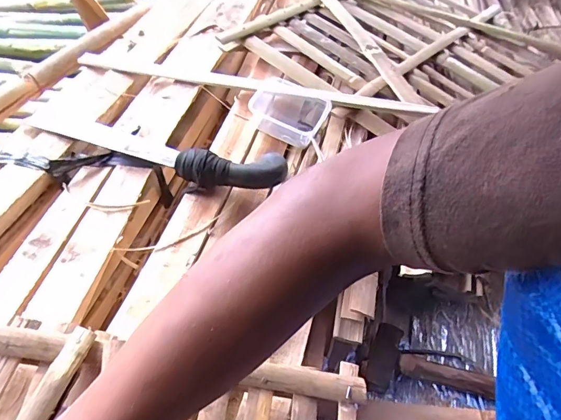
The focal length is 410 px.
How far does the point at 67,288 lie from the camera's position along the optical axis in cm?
44.2

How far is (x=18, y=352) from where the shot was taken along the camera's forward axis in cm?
36.2

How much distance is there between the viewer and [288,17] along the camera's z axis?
743 millimetres

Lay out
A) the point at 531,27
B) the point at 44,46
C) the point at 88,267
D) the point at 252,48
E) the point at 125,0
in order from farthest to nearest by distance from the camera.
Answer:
the point at 125,0
the point at 44,46
the point at 531,27
the point at 252,48
the point at 88,267

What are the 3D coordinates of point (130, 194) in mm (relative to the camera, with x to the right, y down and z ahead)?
(-193, -20, 526)

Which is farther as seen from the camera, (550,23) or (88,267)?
(550,23)

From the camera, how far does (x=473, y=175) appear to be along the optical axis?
15.7 cm

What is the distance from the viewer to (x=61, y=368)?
13.76 inches

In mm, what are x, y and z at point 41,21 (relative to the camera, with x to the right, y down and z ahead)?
(-1220, -964, 2104)

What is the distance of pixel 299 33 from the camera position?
2.375ft

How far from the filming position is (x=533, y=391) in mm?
205

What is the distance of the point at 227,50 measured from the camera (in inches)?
27.92

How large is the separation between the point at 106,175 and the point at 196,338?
417 mm

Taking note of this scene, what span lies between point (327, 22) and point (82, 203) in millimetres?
526

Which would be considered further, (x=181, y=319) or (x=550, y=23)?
(x=550, y=23)

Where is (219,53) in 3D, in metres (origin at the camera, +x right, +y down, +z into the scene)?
(-0.104, -0.268, 0.699)

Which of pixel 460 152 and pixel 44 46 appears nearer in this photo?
pixel 460 152

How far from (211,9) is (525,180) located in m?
0.839

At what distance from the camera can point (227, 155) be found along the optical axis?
1.904ft

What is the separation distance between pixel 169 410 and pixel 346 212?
0.432 feet

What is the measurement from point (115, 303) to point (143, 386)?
1.103ft

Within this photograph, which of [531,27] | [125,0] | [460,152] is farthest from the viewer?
[125,0]

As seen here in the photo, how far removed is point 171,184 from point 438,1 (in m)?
0.638
